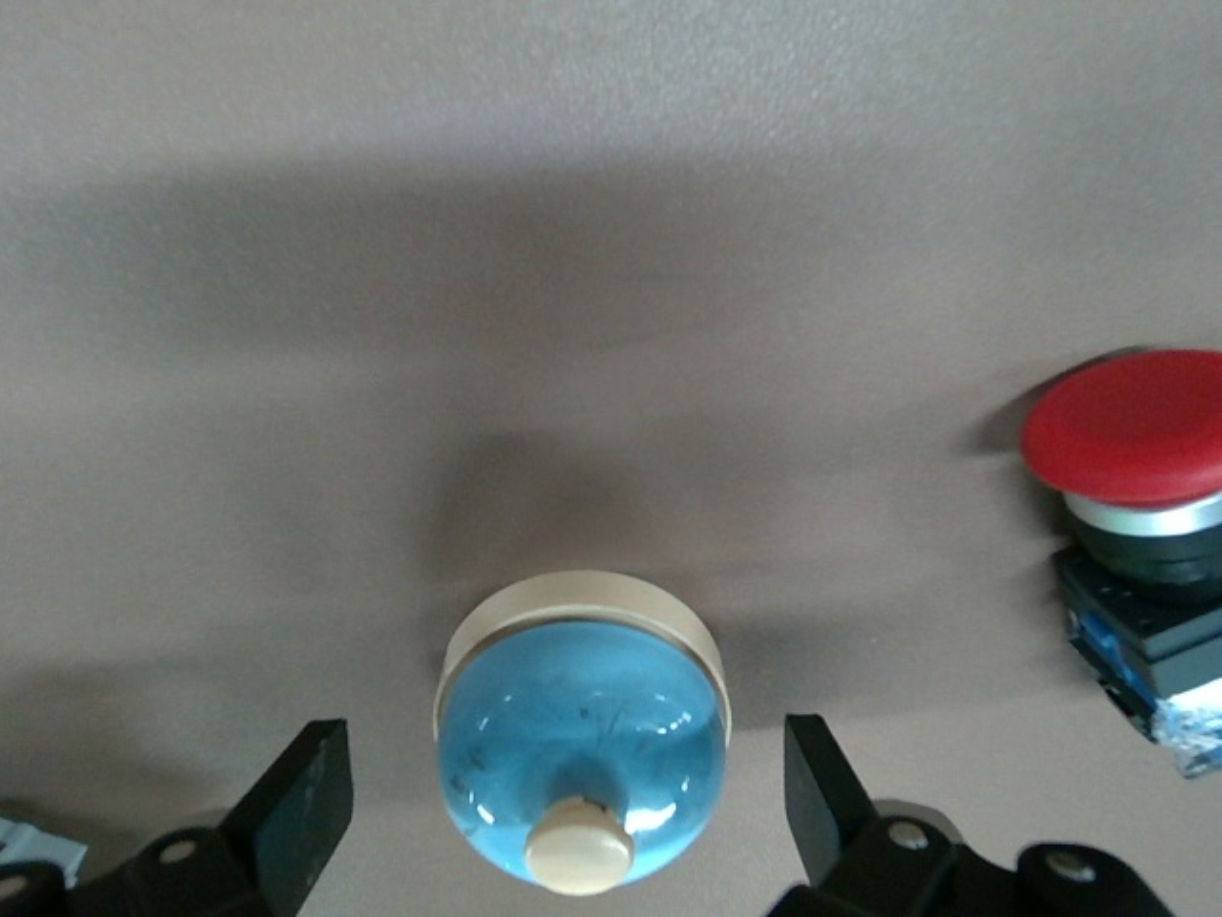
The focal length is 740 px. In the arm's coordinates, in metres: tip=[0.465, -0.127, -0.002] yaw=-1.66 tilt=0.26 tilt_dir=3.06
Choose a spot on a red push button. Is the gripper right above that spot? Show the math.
Red push button: at (1138, 514)
Going straight down, the gripper lands at: (566, 730)
Offset right in the image ~ 0.096 m
Offset up in the image ~ 0.063 m
Image right, in the arm's axes = (cos(yaw), sin(yaw)) = (cos(-1.66), sin(-1.66)) = (-0.089, -0.996)
Image up, in the arm's axes = (-sin(yaw), cos(yaw)) = (0.996, -0.089)
Move = offset right * image right + offset up * image up = 0.096 * (-0.089, -0.996) + 0.063 * (0.996, -0.089) = (0.054, -0.101) m
Target = tip + move = (0.465, -0.127) + (0.054, -0.101) = (0.519, -0.228) m
Distance to move = sqrt(0.054**2 + (-0.101)**2) = 0.115 m
Lined up (within 0.02 m)? 0.115 >= 0.02, so no
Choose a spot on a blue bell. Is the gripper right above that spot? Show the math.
Blue bell: at (579, 751)
Going straight down, the gripper lands at: (566, 730)
Offset right in the image ~ 0.004 m
Offset up in the image ~ 0.018 m, ignoring height (the point only appears below the landing spot because of the viewpoint)
Image right, in the arm's axes = (cos(yaw), sin(yaw)) = (cos(-1.66), sin(-1.66)) = (-0.089, -0.996)
Image up, in the arm's axes = (-sin(yaw), cos(yaw)) = (0.996, -0.089)
Move = offset right * image right + offset up * image up = 0.004 * (-0.089, -0.996) + 0.018 * (0.996, -0.089) = (0.018, -0.006) m
Target = tip + move = (0.465, -0.127) + (0.018, -0.006) = (0.483, -0.133) m
Distance to move = sqrt(0.018**2 + (-0.006)**2) = 0.019 m
Lined up (within 0.02 m)? 0.019 < 0.02, so yes
